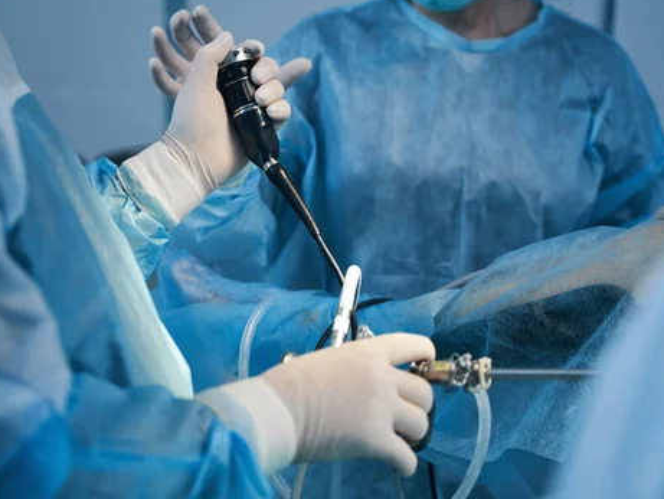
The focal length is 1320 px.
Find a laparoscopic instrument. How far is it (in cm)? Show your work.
Location: (264, 139)
Edges: (223, 61), (342, 283)
Size in the image = sqrt((342 - 223)^2 + (283 - 61)^2) = 252 px
True size ≈ 24.2 cm
Depth = focal length * true size / size in the image = 1320 * 24.2 / 252 = 126.8 cm
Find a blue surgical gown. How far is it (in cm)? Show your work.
Location: (442, 152)
Edges: (175, 234), (654, 108)
Size in the image = sqrt((654 - 175)^2 + (234 - 108)^2) = 495 px
True size ≈ 61.8 cm
Depth = focal length * true size / size in the image = 1320 * 61.8 / 495 = 164.8 cm
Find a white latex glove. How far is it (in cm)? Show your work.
Location: (333, 405)
Edges: (200, 400), (431, 391)
Size in the image = sqrt((431 - 200)^2 + (400 - 391)^2) = 231 px
True size ≈ 17.7 cm
Depth = focal length * true size / size in the image = 1320 * 17.7 / 231 = 101.1 cm
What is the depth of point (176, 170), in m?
1.263
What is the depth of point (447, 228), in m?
1.606
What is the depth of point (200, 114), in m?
1.266
